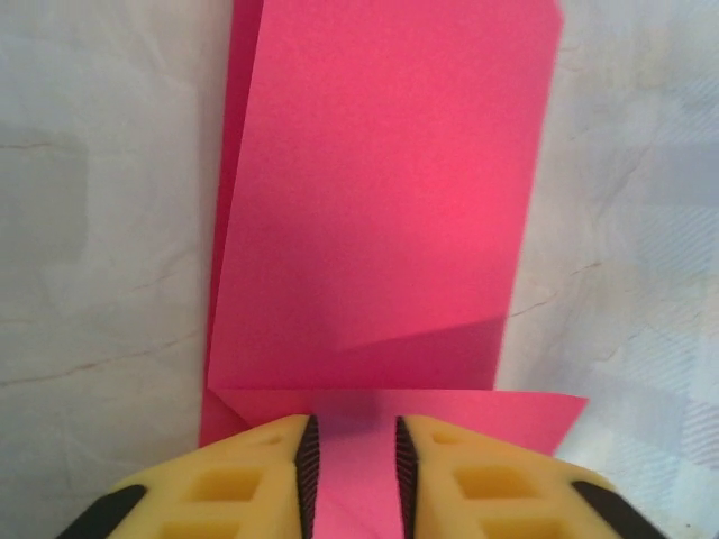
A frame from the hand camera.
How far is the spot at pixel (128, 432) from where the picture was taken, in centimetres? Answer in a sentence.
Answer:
The spot at pixel (128, 432) appears at a camera distance of 8 cm.
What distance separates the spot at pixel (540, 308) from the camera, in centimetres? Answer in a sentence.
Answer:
From where the picture was taken, the spot at pixel (540, 308) is about 16 cm away.
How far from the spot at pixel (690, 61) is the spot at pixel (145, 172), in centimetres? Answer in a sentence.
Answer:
The Euclidean distance from the spot at pixel (145, 172) to the spot at pixel (690, 61) measures 28 cm.
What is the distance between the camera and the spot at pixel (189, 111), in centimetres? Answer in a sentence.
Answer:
The z-distance from the camera to the spot at pixel (189, 111) is 8 cm.
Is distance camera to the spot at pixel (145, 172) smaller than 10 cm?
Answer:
yes
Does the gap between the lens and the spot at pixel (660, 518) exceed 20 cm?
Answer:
yes
